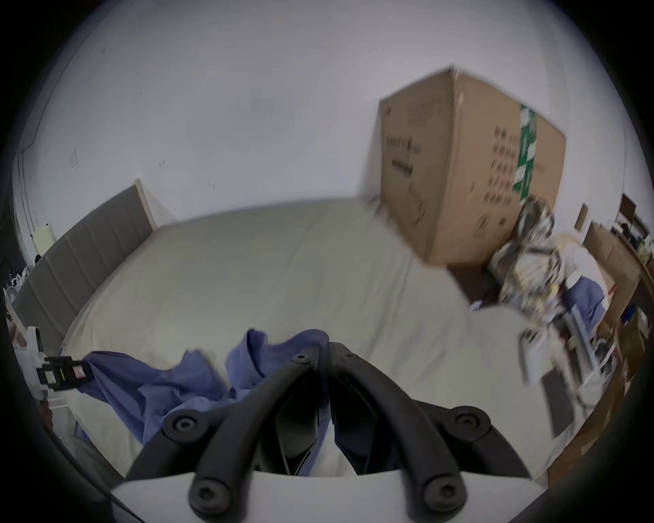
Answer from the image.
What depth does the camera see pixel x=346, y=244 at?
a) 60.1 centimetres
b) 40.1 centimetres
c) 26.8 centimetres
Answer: a
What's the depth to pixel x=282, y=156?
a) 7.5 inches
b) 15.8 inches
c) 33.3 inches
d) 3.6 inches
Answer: c
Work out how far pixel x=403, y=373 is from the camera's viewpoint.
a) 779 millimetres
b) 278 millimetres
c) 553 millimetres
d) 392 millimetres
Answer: b
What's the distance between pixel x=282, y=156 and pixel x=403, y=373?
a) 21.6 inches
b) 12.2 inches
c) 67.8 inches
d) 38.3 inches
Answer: d
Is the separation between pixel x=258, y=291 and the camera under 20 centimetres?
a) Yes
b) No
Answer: b
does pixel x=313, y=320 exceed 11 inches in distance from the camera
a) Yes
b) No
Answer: a
